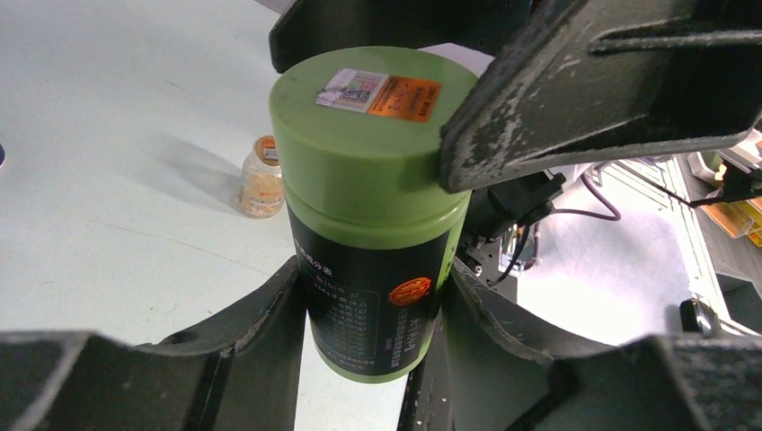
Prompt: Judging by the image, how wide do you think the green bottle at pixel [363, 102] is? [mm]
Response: 44 mm

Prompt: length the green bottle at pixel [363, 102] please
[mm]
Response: 106 mm

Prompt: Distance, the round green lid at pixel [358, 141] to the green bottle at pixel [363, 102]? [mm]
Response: 14 mm

